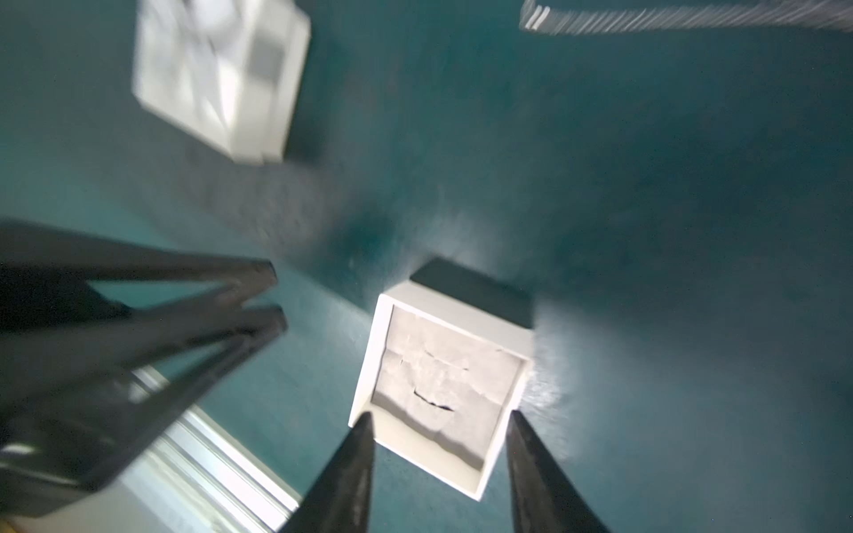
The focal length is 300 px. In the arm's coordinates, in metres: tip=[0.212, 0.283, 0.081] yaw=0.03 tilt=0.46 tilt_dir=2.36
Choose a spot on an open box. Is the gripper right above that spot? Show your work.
Open box: at (374, 365)
Where the gripper would land: (472, 358)
Offset right in the image ≈ -0.052 m
Offset up in the image ≈ -0.009 m
Image right, in the arm's axes = (cos(yaw), sin(yaw)) = (cos(0.03), sin(0.03)) = (1.000, 0.030)
Image up, in the arm's axes = (-sin(yaw), cos(yaw)) = (-0.030, 1.000)
Move = offset right × image right + offset up × image up = -0.052 × (1.000, 0.030) + (-0.009) × (-0.030, 1.000) = (-0.052, -0.011) m
New position = tip + move = (0.212, 0.283) + (-0.052, -0.011) = (0.160, 0.272) m
Distance to move = √((-0.052)² + (-0.011)²) = 0.053 m
Lined up (within 0.02 m)? 0.053 ≥ 0.02, so no
